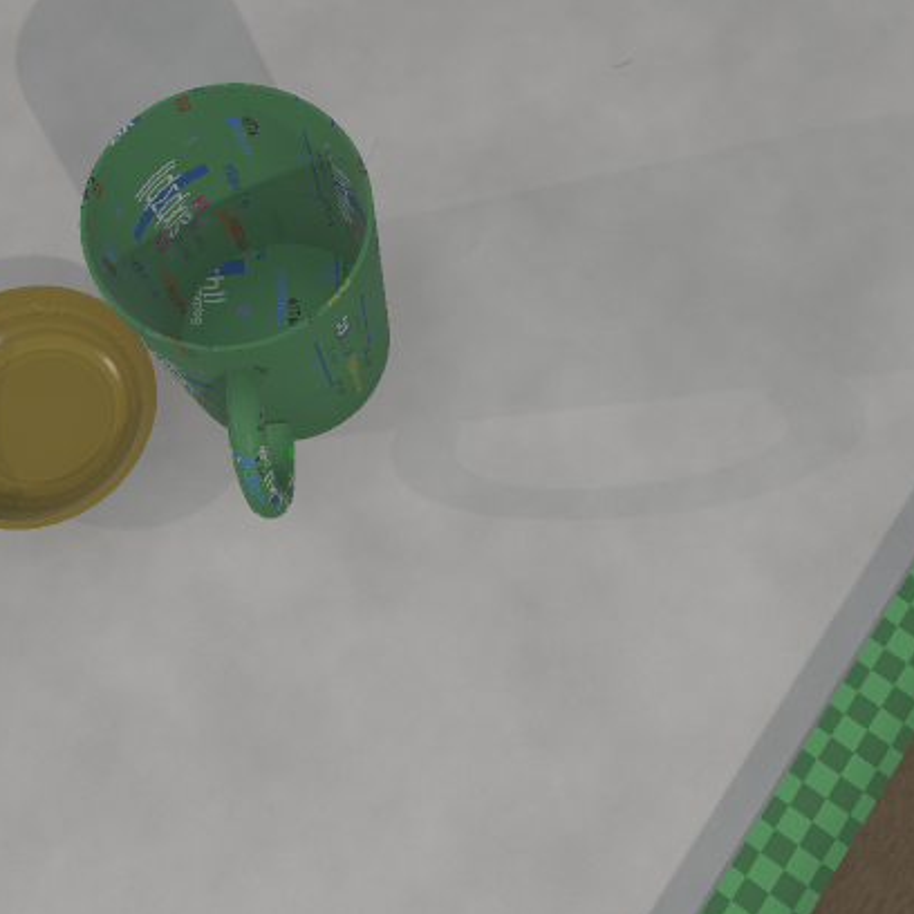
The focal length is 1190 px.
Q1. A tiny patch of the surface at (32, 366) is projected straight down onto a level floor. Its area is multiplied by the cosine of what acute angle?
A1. About 1°

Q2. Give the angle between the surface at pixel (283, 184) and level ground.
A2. About 89°

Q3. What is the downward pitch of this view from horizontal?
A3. About 76°

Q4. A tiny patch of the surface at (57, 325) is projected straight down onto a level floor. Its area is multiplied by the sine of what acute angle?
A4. About 50°

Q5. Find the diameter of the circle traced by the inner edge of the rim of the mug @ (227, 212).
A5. About 7.7 centimeters

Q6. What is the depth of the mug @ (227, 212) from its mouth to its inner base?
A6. About 10.2 centimeters

